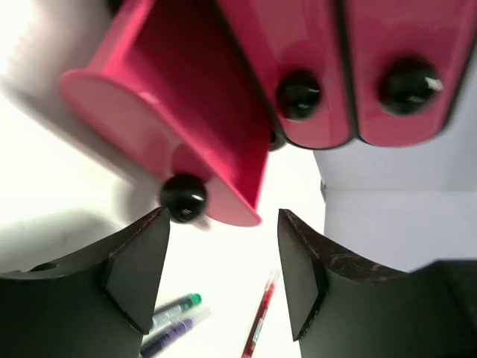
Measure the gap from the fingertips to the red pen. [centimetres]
26.1cm
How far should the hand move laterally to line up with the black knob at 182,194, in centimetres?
left: 2.3cm
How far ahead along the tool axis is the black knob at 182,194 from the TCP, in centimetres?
1.7cm
